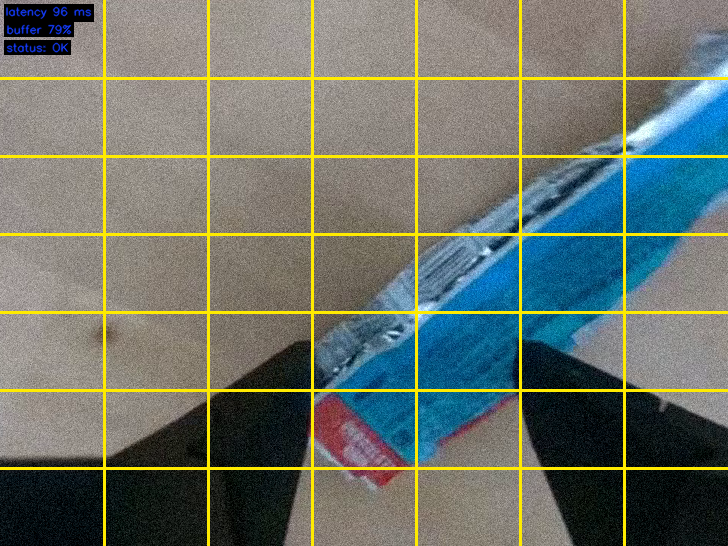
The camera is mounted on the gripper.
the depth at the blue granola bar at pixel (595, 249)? Approximately 10.2 cm.
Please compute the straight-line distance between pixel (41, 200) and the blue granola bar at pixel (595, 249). Roughly 12.4 cm in a straight line.
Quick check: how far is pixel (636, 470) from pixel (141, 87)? Close to 11.9 cm.
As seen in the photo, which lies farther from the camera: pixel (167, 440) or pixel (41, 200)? Pixel (41, 200), it's more distant.
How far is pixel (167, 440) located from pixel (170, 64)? I get 8.3 cm.
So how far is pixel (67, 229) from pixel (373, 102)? Just about 7.7 cm.
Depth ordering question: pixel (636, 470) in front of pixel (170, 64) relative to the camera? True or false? True.
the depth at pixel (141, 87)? It's about 11.0 cm away.
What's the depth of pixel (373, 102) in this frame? Close to 11.1 cm.
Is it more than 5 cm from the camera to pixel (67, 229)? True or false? True.
